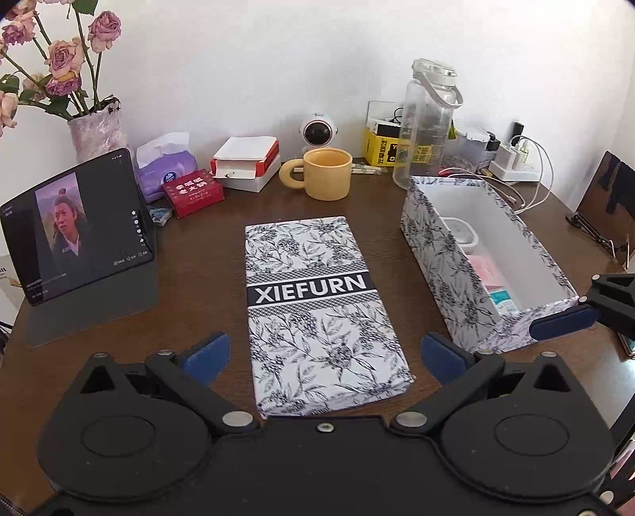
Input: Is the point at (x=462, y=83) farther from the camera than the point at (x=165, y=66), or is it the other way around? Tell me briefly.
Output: Looks like the point at (x=462, y=83).
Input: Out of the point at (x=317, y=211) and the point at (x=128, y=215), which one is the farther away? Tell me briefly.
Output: The point at (x=317, y=211) is the farther one.
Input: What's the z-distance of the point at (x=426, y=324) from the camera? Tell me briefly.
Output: It's 37.3 centimetres away.
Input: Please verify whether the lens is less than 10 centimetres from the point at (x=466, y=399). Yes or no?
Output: Yes
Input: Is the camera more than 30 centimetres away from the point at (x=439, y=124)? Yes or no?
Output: Yes
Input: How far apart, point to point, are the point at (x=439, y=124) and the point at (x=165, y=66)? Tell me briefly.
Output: Around 58.6 centimetres.
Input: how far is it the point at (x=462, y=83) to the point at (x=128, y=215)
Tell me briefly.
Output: Somewhere around 81.7 centimetres.
